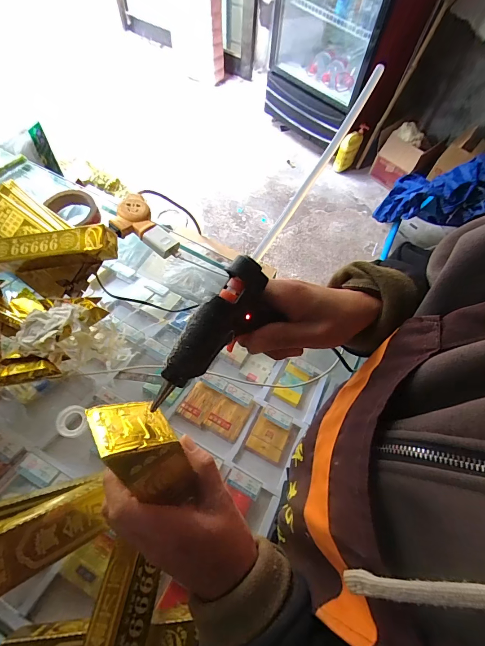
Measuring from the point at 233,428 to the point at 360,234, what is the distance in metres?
1.500

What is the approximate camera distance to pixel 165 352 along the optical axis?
2.183ft

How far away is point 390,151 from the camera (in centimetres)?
177.9

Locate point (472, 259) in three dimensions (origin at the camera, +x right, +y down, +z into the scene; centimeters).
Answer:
(18.0, -5.0, 25.8)

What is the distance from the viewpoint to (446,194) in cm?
123.2

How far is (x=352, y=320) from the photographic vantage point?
0.923 ft

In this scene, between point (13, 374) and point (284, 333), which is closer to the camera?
point (284, 333)

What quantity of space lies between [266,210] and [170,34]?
1234 mm

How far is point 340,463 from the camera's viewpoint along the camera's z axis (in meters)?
0.232

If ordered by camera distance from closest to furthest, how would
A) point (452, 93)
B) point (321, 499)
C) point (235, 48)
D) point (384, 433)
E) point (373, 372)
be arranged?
point (384, 433)
point (321, 499)
point (373, 372)
point (452, 93)
point (235, 48)

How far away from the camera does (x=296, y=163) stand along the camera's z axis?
195.6 centimetres

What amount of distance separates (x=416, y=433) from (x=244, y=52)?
101.13 inches

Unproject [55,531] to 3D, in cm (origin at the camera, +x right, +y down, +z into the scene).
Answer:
(-16.1, 18.0, 28.4)

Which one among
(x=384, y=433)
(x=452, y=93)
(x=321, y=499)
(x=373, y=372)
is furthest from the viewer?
(x=452, y=93)

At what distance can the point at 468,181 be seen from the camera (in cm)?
120.8

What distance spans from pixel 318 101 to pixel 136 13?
1204mm

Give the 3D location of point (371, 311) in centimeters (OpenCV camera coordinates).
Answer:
(11.6, -1.0, 29.7)

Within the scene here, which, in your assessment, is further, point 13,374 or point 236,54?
point 236,54

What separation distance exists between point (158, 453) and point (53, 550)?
162mm

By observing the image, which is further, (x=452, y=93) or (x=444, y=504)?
(x=452, y=93)

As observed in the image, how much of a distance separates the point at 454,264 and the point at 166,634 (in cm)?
44.7

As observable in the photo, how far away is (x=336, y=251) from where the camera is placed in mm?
1698

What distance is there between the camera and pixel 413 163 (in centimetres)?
172.9
